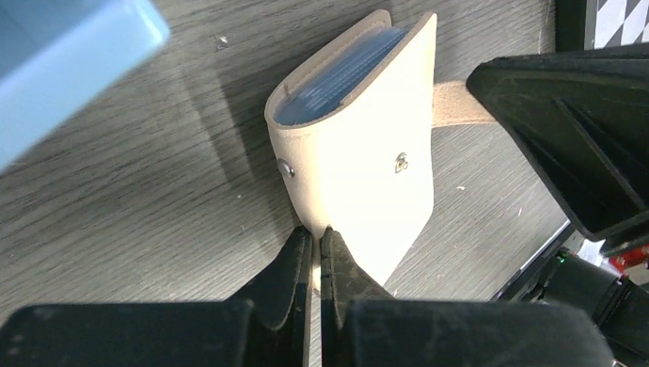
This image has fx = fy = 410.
Distance to pixel 438,106 exceeds distance to pixel 589,225 by how much, in m?
I'd say 0.03 m.
Estimate the distance between the camera and pixel 560,68. Use m.
0.14 m or so.
how far is pixel 589,225 from pixel 438,106 in real life
Use m.
About 0.08 m apart.
